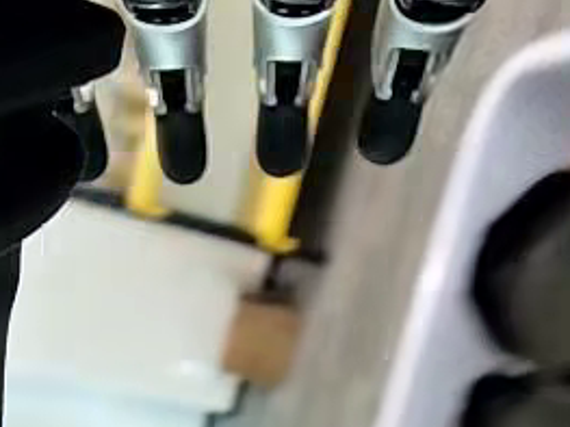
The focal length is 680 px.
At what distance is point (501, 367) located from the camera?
412 millimetres

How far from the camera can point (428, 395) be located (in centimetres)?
42.0

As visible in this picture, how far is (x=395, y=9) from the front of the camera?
0.135 meters

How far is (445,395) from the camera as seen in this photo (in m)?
0.419

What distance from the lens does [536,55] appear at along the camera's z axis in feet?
1.277

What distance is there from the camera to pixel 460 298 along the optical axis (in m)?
0.417
